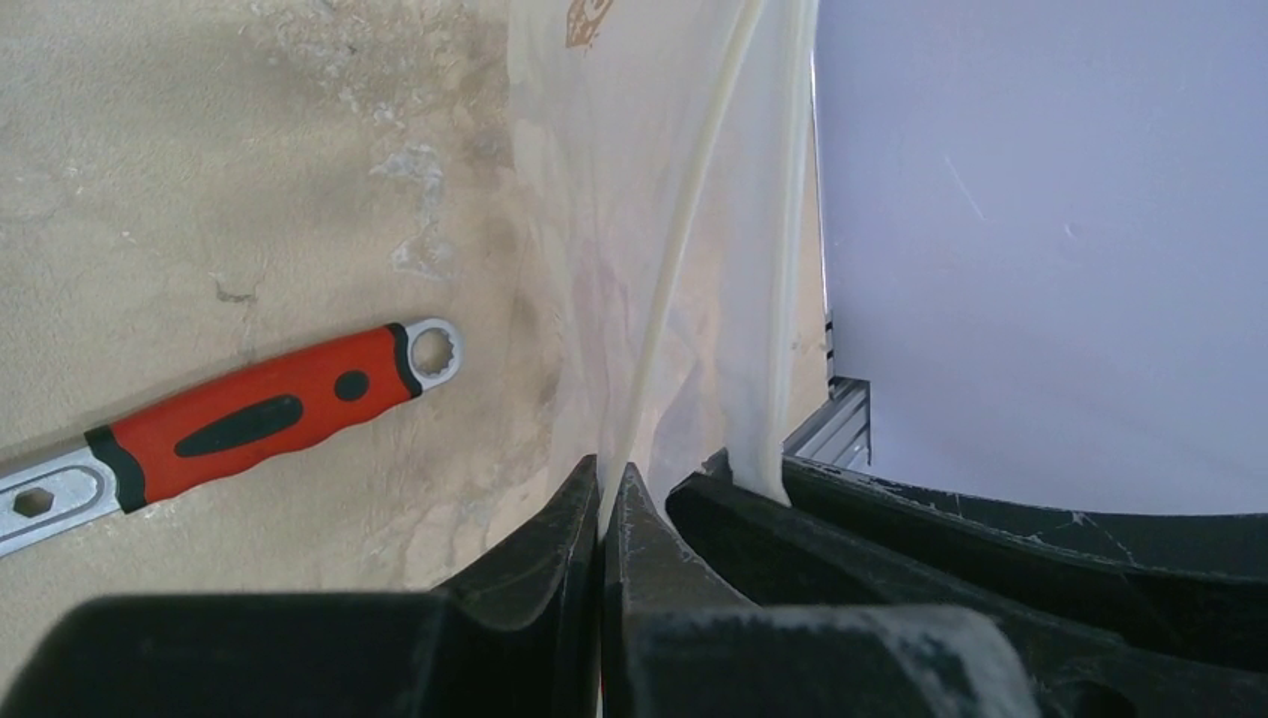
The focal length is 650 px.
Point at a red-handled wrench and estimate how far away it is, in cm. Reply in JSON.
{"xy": [271, 410], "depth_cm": 23.1}
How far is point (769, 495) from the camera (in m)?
0.14
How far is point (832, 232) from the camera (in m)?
0.60
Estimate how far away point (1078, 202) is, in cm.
46.8
